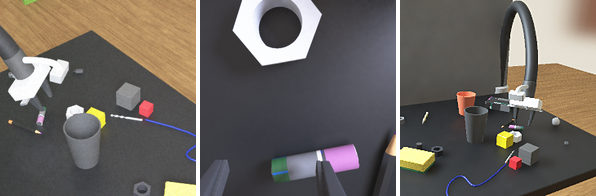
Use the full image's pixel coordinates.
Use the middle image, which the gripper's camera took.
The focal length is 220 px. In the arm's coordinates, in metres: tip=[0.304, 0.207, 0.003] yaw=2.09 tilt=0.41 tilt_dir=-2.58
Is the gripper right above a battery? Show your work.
Battery: pixel (308, 163)
Going straight down, the gripper lands at: (277, 144)
Offset right in the image ≈ 0.018 m
Offset up in the image ≈ -0.006 m
Image right, in the arm's axes = (cos(yaw), sin(yaw)) = (cos(2.09), sin(2.09)) = (-0.496, 0.868)
Image up, in the arm's axes = (-sin(yaw), cos(yaw)) = (-0.868, -0.496)
Move = offset right × image right + offset up × image up = 0.018 × (-0.496, 0.868) + (-0.006) × (-0.868, -0.496) = (-0.004, 0.019) m
Target = tip + move = (0.304, 0.207) + (-0.004, 0.019) = (0.300, 0.226) m
Length of the move = √((-0.004)² + 0.019²) = 0.019 m
Lined up (within 0.02 m)? 0.019 < 0.02, so yes
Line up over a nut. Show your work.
Nut: pixel (251, 29)
Going straight down, the gripper lands at: (277, 144)
Offset right in the image ≈ -0.012 m
Offset up in the image ≈ 0.066 m
Image right, in the arm's axes = (cos(yaw), sin(yaw)) = (cos(2.09), sin(2.09)) = (-0.496, 0.868)
Image up, in the arm's axes = (-sin(yaw), cos(yaw)) = (-0.868, -0.496)
Move = offset right × image right + offset up × image up = -0.012 × (-0.496, 0.868) + 0.066 × (-0.868, -0.496) = (-0.051, -0.043) m
Target = tip + move = (0.304, 0.207) + (-0.051, -0.043) = (0.253, 0.164) m
Length of the move = √((-0.051)² + (-0.043)²) = 0.067 m
Lined up before moving (within 0.02 m)? 0.067 ≥ 0.02, so no
